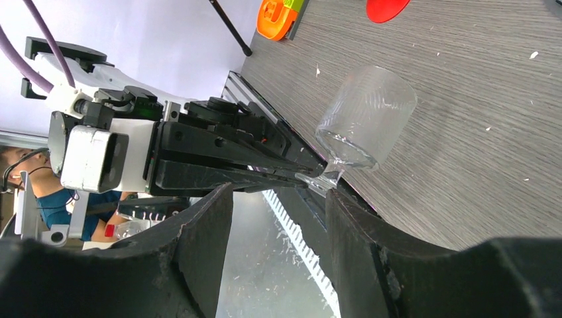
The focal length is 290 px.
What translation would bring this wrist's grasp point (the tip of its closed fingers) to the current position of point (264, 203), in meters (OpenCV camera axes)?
(-0.030, 0.063, 0.375)

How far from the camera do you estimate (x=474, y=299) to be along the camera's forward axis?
0.039m

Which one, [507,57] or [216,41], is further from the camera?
[216,41]

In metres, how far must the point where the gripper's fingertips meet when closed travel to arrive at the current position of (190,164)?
0.109

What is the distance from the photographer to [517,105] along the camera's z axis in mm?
224

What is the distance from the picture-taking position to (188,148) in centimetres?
22.7

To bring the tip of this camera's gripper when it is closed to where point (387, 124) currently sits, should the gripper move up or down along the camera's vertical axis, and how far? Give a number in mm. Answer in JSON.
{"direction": "up", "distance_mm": 46}

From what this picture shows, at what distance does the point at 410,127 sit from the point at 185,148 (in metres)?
0.226

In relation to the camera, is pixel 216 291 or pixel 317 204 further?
pixel 317 204

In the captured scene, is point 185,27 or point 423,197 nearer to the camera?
point 423,197

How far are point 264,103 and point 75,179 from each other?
44.0 cm

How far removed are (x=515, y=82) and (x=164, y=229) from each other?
27.7 centimetres

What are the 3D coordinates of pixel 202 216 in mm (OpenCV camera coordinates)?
(-27, 19, 98)

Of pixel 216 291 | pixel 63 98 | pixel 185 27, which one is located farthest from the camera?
pixel 185 27

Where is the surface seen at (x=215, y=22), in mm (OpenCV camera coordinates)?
(-168, -344, 715)

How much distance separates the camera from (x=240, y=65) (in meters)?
0.746

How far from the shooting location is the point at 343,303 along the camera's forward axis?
0.103 metres

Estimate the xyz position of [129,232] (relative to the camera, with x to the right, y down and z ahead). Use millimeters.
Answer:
(-404, 191, 751)

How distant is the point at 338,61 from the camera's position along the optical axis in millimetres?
415

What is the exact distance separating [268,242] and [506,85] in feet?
1.292

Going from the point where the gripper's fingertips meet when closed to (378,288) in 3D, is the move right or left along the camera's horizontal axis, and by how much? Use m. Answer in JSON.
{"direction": "right", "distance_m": 0.025}

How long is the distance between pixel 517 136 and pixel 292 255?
0.316m

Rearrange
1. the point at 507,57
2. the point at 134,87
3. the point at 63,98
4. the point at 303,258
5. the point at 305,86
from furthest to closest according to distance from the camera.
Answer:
1. the point at 305,86
2. the point at 303,258
3. the point at 134,87
4. the point at 507,57
5. the point at 63,98

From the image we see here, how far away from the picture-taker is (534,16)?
0.734 feet

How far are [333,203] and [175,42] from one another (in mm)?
716

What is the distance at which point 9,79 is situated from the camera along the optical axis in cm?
63.3

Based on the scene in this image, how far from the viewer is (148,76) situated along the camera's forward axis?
0.720 metres
